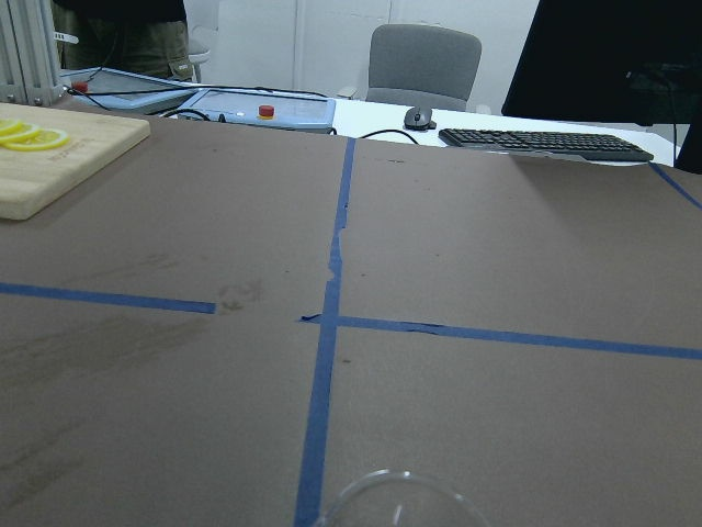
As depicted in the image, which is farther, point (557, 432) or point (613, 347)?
point (613, 347)

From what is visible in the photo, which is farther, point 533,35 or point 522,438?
point 533,35

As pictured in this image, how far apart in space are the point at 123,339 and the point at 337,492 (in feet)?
0.490

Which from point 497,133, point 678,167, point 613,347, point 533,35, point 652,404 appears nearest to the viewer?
point 652,404

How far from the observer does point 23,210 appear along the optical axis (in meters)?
0.380

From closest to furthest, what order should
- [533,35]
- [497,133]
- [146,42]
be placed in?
[533,35] < [497,133] < [146,42]

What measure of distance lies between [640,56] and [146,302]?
729mm

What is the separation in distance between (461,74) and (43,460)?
2077mm

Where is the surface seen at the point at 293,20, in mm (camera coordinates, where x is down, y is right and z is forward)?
(-1117, -272, 2346)

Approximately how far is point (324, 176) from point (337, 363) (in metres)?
0.291

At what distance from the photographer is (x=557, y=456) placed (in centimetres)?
24.3

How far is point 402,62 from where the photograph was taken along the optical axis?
2.043 m

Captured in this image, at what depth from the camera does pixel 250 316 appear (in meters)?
0.313

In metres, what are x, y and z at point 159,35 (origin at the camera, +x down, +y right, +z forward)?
(-0.683, -0.582, 1.530)

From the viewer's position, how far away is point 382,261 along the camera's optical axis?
0.389 metres

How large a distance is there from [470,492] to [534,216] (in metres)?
0.337

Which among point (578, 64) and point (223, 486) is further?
point (578, 64)

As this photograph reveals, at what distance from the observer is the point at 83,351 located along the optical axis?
271 millimetres

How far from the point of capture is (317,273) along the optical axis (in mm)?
365

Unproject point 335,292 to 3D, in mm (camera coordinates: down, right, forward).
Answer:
(21, -12, 346)

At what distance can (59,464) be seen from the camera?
212 mm

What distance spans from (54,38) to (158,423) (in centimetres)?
57.4

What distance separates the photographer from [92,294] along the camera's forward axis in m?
0.315
